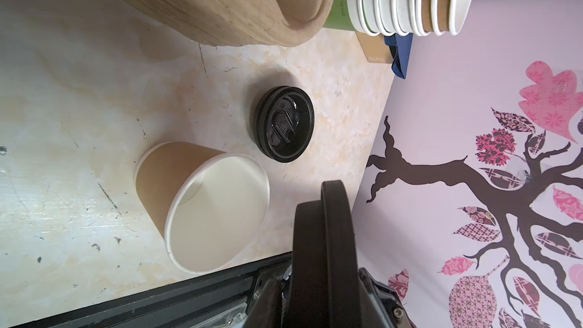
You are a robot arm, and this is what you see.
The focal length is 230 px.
Horizontal side of the fingertips where the round black lid at (284, 125) appears: left
The displacement taking the round black lid at (284, 125) to the lidless paper cup at (204, 210), expressed in the camera's left/right, up/down and forward/back, is 7.2 cm to the left, 9.1 cm down and 7.9 cm back.
